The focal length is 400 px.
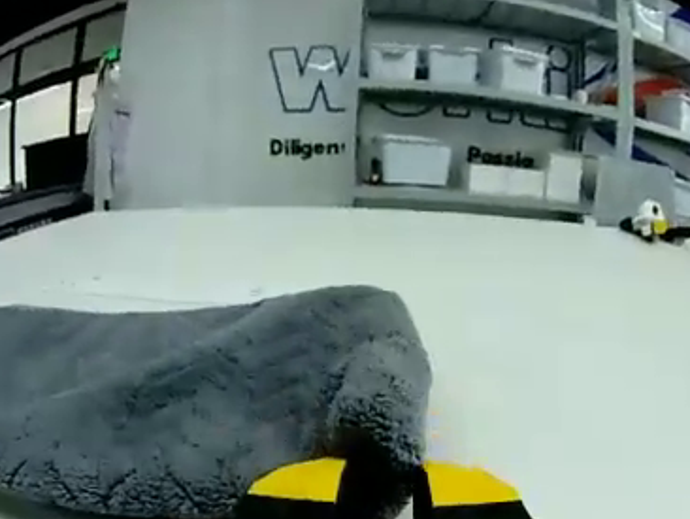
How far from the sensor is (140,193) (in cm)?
248.5

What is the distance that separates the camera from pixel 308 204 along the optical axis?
259.2cm

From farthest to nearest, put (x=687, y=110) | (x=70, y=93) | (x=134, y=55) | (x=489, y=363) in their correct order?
(x=70, y=93) → (x=134, y=55) → (x=687, y=110) → (x=489, y=363)

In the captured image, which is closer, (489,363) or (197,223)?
(489,363)

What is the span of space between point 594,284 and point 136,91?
2833 mm

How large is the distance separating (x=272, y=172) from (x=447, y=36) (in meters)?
1.462

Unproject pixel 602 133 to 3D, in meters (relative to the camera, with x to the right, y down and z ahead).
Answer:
(1.761, -0.907, 2.257)

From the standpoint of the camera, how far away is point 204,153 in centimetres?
249.6

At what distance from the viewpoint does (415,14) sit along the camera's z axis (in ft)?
6.947

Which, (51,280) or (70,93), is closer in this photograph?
(51,280)

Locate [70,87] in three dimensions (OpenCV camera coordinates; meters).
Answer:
(-2.657, -1.664, 2.905)

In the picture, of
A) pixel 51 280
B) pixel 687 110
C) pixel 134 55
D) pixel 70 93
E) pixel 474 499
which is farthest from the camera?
pixel 70 93

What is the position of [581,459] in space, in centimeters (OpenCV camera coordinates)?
(11.0, 9.4, 14.6)

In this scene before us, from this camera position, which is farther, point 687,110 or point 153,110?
point 153,110

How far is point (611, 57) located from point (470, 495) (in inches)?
124.62

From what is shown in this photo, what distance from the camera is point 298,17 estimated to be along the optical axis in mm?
2290

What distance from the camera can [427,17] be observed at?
2.171 meters

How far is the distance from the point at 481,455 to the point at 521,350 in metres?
0.123

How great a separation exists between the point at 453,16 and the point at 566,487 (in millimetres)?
2575

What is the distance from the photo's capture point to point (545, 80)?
2.276 metres

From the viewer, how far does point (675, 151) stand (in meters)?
2.232

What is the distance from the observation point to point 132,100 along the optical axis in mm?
2315

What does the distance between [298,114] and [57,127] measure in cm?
259.1
